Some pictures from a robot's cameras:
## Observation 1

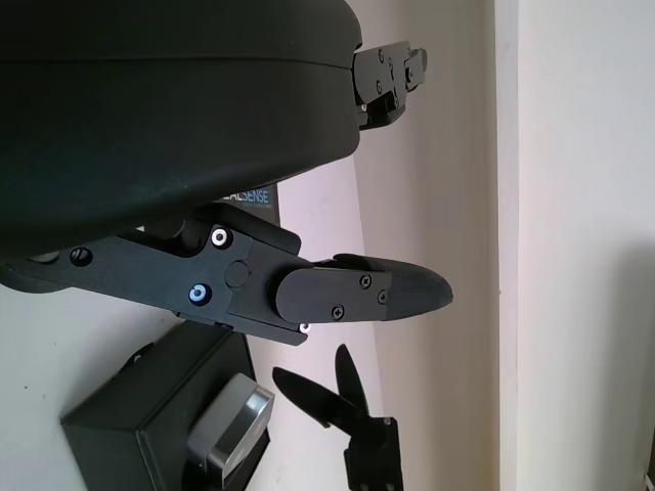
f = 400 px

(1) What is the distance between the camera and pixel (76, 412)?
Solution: 15.0 centimetres
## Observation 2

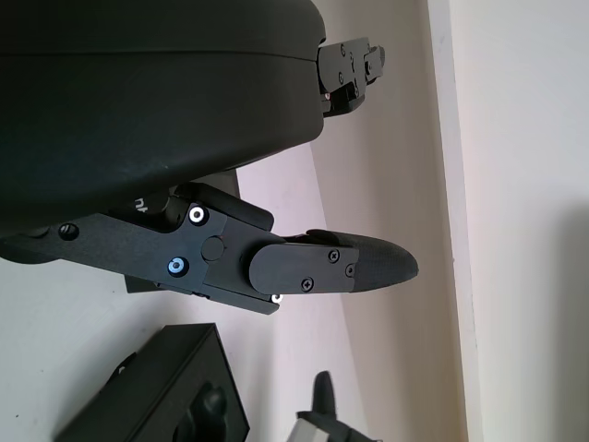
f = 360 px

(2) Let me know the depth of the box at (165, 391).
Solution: 15.6 centimetres
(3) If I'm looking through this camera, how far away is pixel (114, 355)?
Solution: 17.8 centimetres
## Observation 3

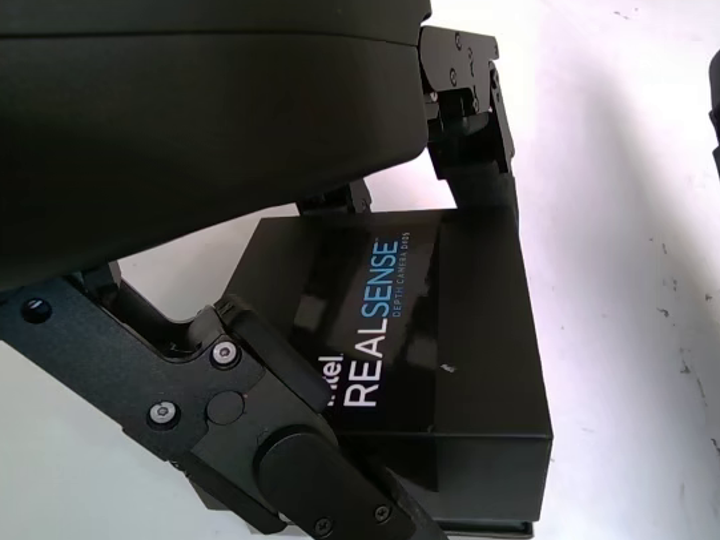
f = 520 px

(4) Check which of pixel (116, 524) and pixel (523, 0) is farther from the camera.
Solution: pixel (523, 0)
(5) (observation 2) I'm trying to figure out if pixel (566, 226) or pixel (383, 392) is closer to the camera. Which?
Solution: pixel (566, 226)
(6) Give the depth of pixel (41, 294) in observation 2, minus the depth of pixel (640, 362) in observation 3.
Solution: -8.8 centimetres
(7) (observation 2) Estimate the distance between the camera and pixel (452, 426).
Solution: 56.9 centimetres
